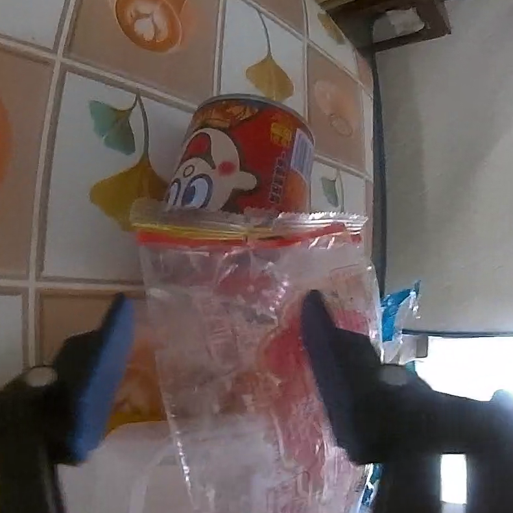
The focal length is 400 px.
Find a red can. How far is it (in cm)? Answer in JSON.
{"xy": [252, 163], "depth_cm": 15.1}
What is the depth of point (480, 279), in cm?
123.9
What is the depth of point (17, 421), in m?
0.06
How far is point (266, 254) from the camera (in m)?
0.14
